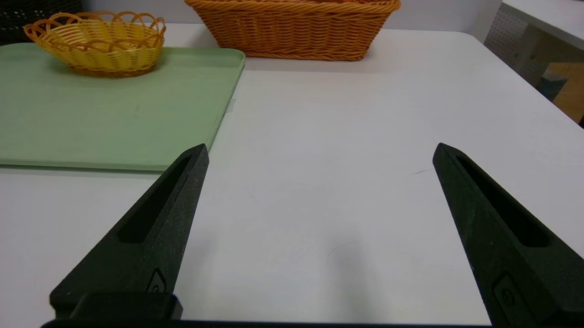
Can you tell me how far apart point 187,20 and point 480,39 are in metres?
0.586

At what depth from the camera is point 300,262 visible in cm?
20.1

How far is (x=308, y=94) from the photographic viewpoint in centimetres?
36.6

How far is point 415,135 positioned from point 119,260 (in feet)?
0.973

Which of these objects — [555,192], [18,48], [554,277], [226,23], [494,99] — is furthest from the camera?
[18,48]

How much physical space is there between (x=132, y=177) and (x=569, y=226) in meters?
0.354

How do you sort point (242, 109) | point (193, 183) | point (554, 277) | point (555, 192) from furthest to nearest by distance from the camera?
1. point (242, 109)
2. point (555, 192)
3. point (193, 183)
4. point (554, 277)

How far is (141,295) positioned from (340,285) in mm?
155

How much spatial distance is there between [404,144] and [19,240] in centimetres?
32.7

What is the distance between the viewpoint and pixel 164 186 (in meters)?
0.092

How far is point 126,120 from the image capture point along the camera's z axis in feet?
1.045

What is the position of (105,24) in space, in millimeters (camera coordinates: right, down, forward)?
(-280, -210, 435)

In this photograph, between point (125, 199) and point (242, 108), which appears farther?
point (242, 108)

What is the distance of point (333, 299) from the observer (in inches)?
7.22

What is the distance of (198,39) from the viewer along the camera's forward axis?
0.507 metres

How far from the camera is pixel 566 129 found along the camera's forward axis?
0.320m

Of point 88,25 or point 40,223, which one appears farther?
point 88,25

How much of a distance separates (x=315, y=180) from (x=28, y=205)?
232 millimetres

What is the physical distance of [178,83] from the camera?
379 mm

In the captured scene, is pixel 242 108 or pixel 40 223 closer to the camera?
pixel 40 223

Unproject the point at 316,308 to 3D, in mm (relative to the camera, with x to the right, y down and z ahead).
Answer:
(14, 87, 179)

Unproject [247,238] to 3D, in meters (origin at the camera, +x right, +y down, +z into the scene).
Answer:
(-0.034, 0.053, 0.215)

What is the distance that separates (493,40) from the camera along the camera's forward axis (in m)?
0.895
